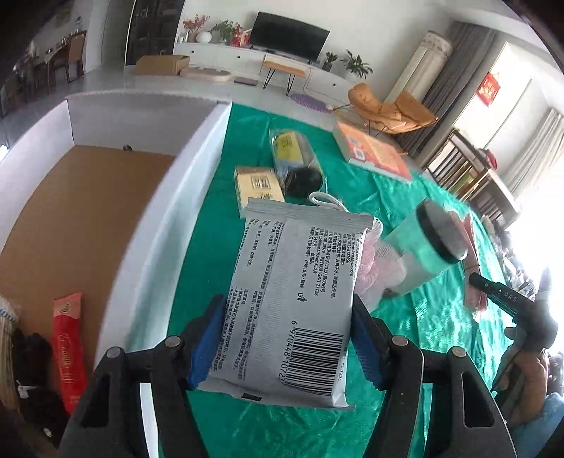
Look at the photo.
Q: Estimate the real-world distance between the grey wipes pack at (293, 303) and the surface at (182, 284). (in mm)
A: Straight line: 136 millimetres.
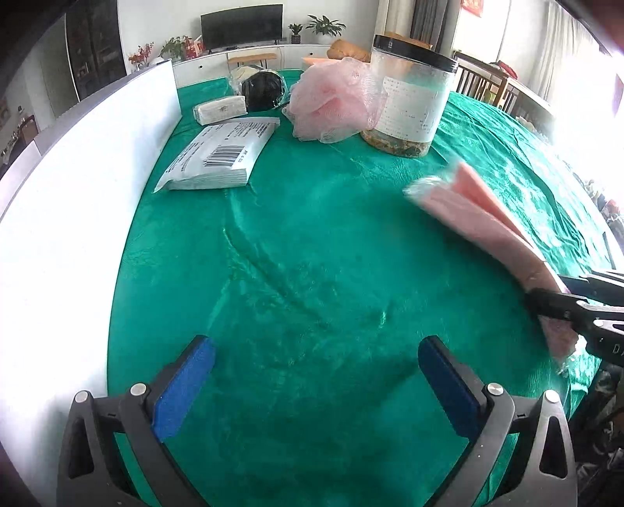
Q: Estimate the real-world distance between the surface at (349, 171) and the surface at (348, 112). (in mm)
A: Straight line: 59 millimetres.
